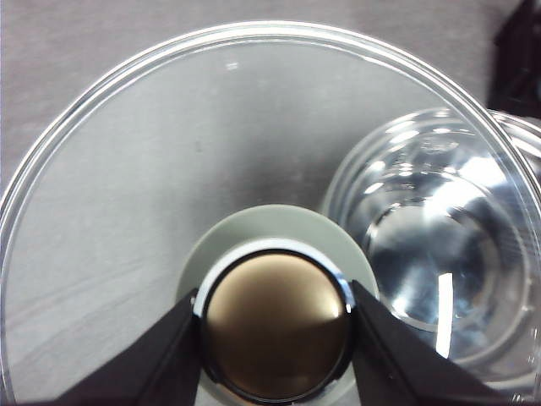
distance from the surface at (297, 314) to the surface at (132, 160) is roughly 0.435 metres
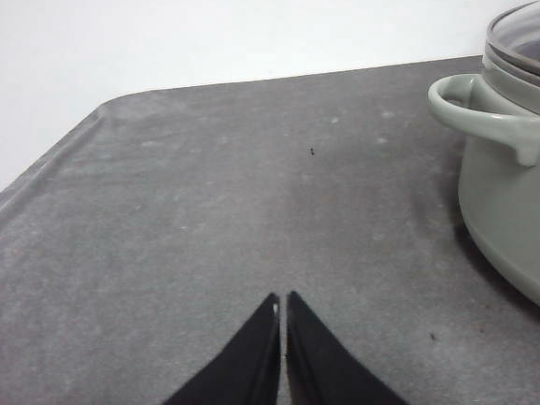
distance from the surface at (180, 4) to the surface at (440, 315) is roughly 0.619 metres
